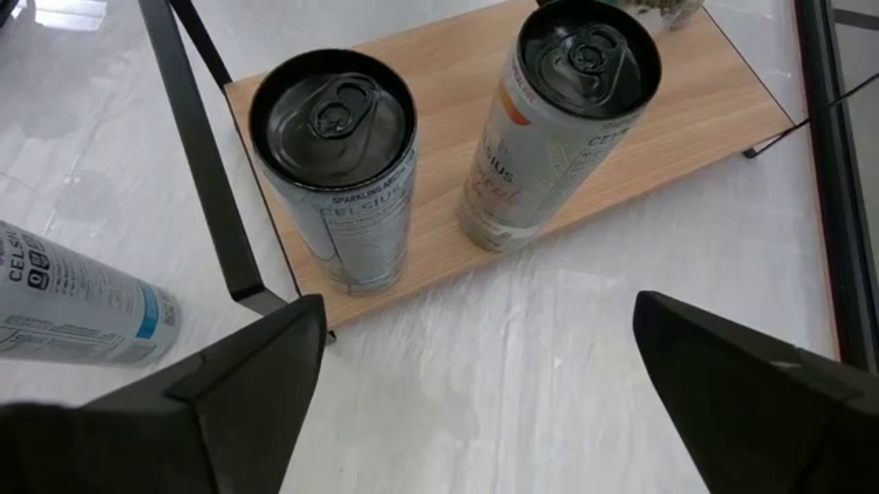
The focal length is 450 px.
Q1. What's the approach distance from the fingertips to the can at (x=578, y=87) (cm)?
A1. I'd say 7.6 cm.

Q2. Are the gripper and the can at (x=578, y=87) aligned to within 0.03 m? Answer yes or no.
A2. no

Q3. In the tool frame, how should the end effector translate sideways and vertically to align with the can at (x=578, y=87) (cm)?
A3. It's 4.0 cm right and 5.4 cm up.

